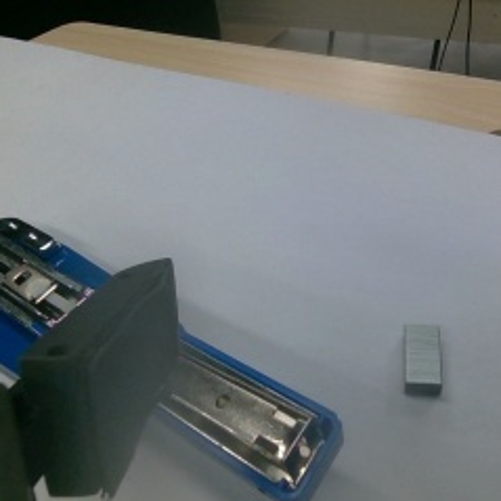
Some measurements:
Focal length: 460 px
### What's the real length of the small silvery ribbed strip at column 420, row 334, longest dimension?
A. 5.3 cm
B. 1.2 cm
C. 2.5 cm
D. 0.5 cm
C. 2.5 cm

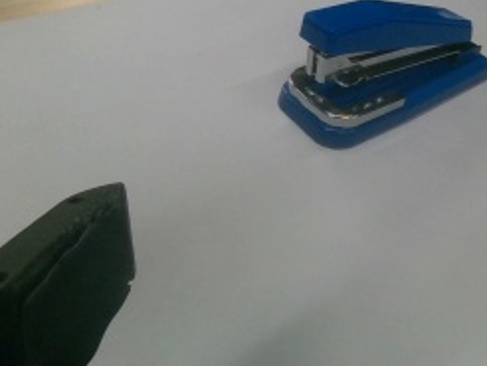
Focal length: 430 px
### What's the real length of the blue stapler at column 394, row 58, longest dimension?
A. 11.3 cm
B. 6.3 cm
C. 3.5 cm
A. 11.3 cm

